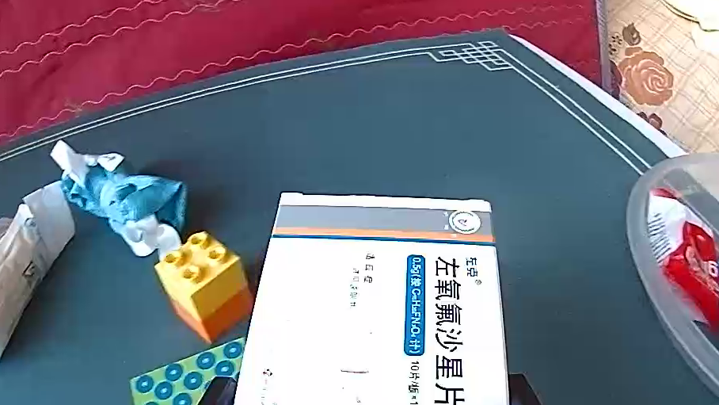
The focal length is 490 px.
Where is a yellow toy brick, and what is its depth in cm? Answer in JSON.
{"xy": [203, 279], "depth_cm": 21.5}
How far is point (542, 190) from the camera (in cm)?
31.0
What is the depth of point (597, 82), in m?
0.74
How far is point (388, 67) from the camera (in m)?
0.45
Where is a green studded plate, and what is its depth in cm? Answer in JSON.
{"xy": [180, 394], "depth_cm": 19.7}
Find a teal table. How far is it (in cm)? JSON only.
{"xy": [386, 112], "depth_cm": 38.5}
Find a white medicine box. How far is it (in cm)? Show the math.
Position in the image: (378, 374)
Endpoints: (240, 377), (508, 391)
Span in pixels = √((508 - 240)² + (391 - 377)²) = 268 px
True span ≈ 6.1 cm
Depth = focal length × true span / span in pixels = 490 × 6.1 / 268 = 11.2 cm
